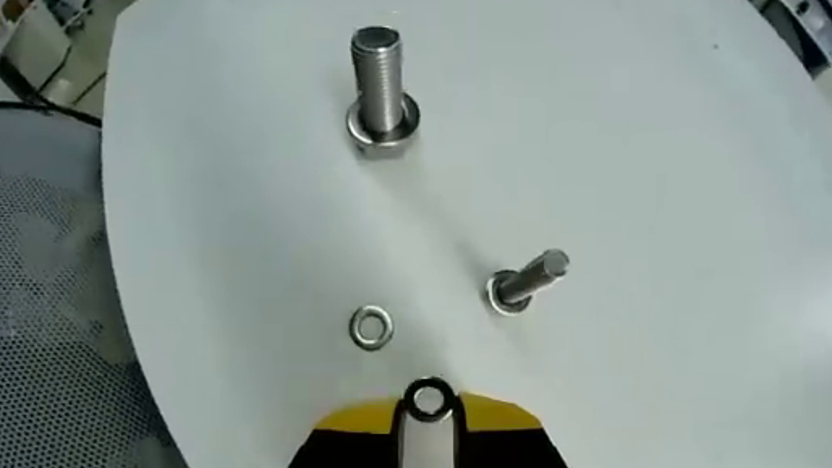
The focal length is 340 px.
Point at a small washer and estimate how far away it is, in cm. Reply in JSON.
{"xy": [368, 311], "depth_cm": 15.1}
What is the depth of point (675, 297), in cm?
15.3
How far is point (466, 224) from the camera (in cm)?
16.4
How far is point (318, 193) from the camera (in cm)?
16.8
